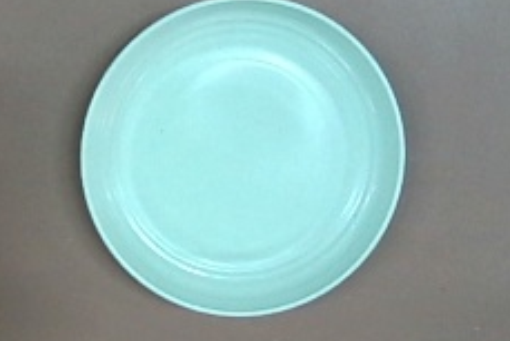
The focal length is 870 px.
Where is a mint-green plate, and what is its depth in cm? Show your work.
Pixel: (246, 145)
Endpoints: (81, 156), (404, 156)
Span in pixels = 404 - 81 = 323 px
Real span ~ 20.0 cm
Depth = focal length * real span / span in pixels = 870 * 20.0 / 323 = 53.9 cm
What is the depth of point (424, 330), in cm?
57.1
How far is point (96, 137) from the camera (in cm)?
53.0
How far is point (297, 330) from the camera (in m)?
0.57
